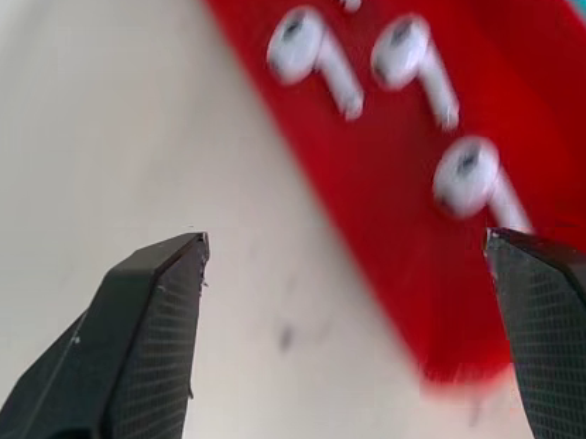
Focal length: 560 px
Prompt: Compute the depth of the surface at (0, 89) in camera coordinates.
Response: Approx. 161 millimeters

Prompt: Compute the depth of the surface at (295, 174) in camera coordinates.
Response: Approx. 157 millimeters

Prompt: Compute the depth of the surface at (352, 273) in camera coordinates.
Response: Approx. 148 millimeters

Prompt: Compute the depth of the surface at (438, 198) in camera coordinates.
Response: Approx. 152 millimeters

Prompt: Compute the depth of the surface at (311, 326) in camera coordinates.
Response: Approx. 143 millimeters

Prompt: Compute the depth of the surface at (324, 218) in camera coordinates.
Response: Approx. 152 millimeters

